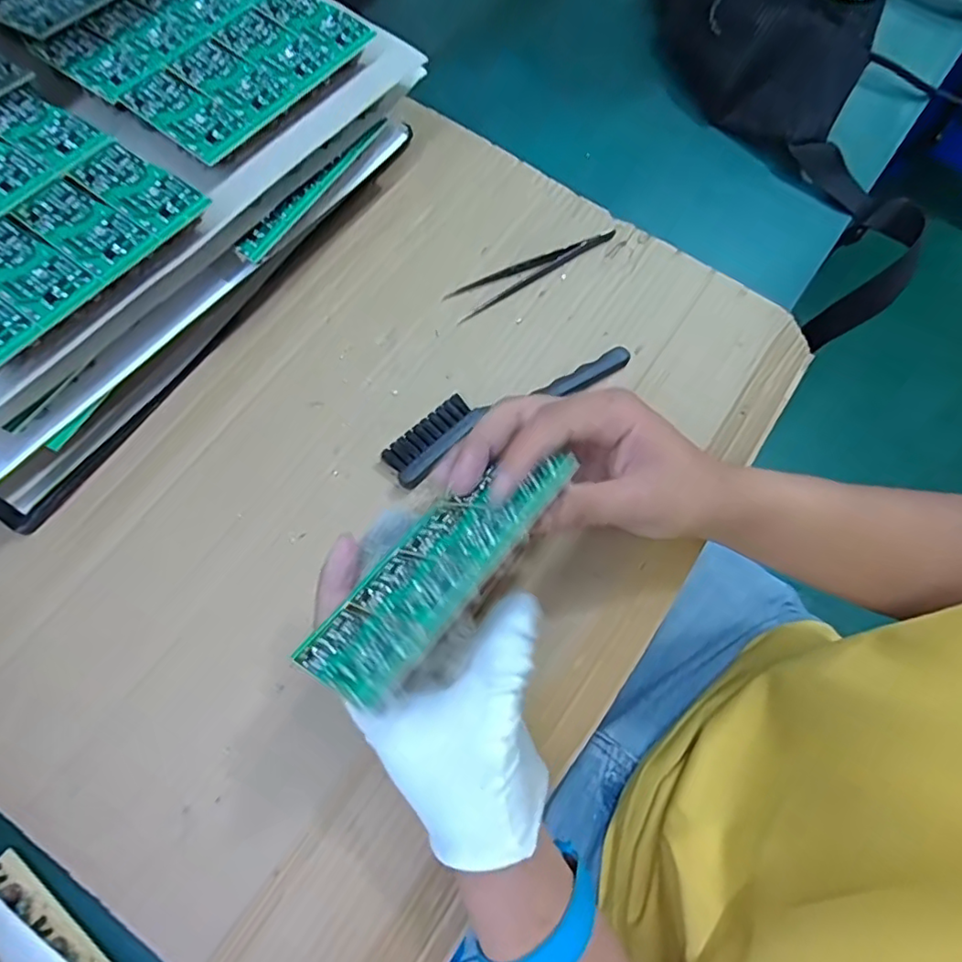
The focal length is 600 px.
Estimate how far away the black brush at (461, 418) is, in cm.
37.6
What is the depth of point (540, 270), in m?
0.411
